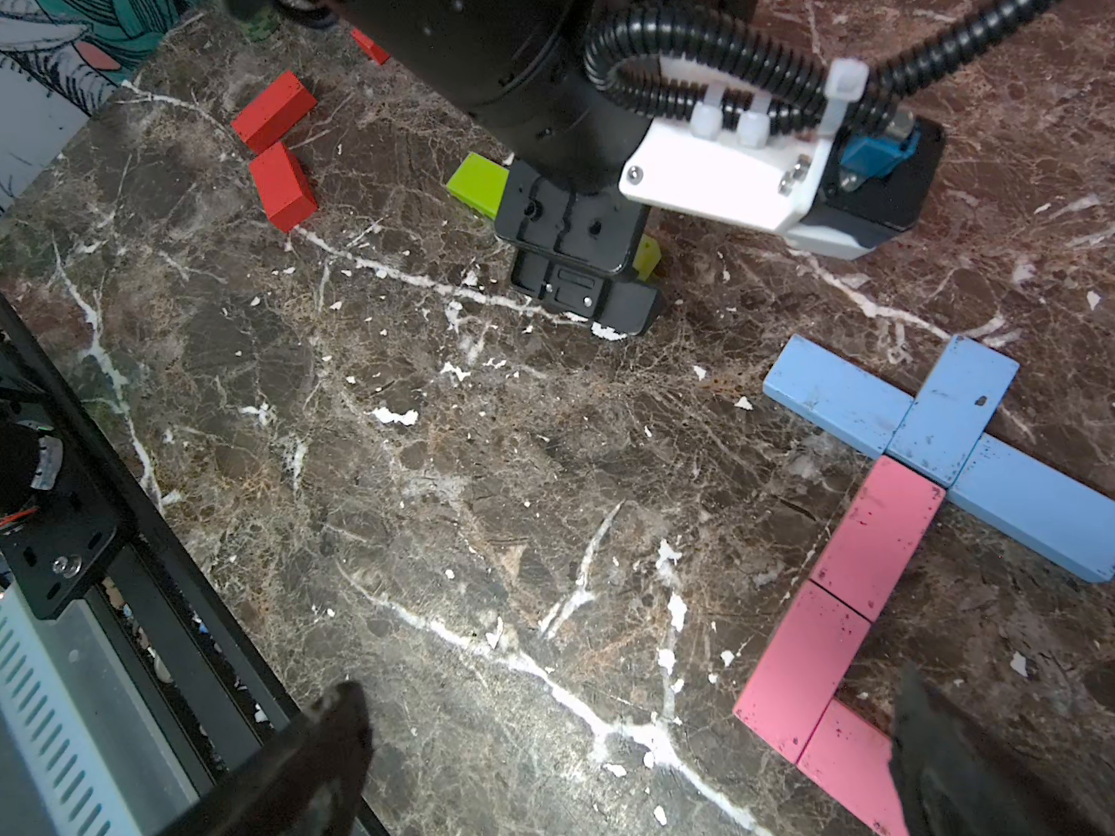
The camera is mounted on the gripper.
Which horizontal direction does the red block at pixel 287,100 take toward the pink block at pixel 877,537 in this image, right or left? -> right
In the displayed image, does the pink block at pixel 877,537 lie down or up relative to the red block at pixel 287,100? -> down
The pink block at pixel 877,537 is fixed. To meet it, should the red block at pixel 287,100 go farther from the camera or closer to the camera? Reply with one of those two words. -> closer
